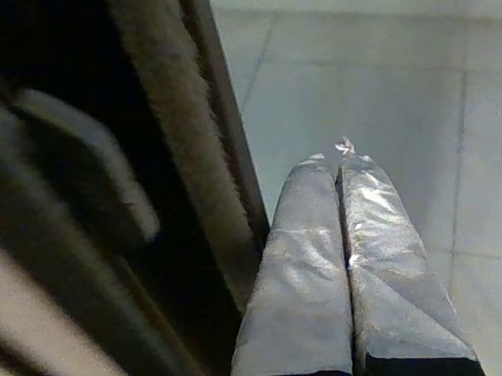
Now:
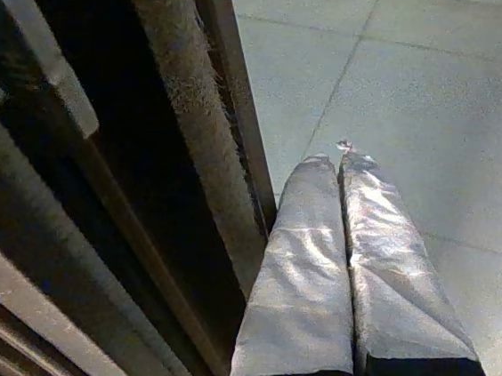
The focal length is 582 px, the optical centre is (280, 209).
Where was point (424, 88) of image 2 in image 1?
[325, 101]
